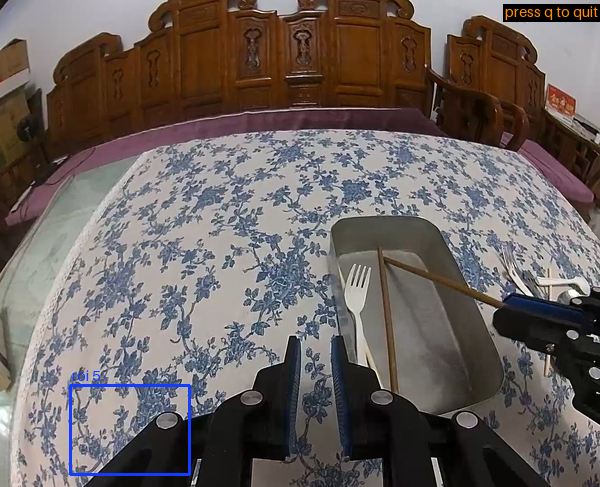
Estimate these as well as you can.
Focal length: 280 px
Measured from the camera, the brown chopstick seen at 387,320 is 26 cm away.
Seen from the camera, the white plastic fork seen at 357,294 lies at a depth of 27 cm.
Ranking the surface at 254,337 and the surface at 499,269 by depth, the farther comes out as the surface at 499,269.
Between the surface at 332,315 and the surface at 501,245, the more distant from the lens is the surface at 501,245.
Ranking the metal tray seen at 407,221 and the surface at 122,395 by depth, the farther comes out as the metal tray seen at 407,221.
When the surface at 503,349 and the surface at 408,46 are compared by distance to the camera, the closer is the surface at 503,349.
